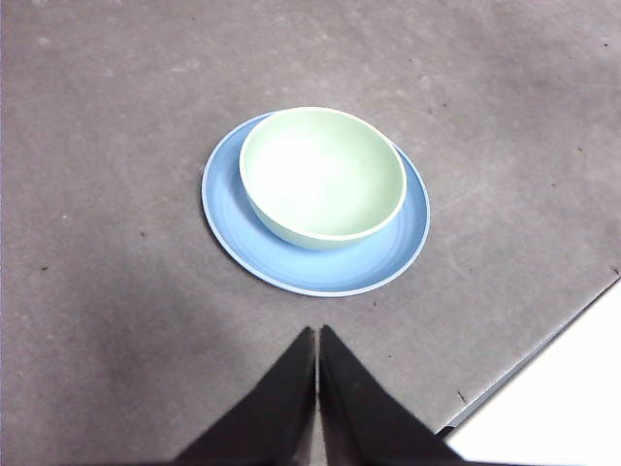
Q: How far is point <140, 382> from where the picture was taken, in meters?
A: Depth: 0.301 m.
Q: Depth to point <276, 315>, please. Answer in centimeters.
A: Roughly 34.5 cm from the viewpoint.
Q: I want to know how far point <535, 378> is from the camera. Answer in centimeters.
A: Point <535, 378> sits about 35.4 cm away.
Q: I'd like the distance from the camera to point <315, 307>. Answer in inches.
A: Depth: 14.0 in.
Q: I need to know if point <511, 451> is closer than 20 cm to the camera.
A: Nope.
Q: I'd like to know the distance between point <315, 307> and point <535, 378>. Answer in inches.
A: Roughly 7.2 in.
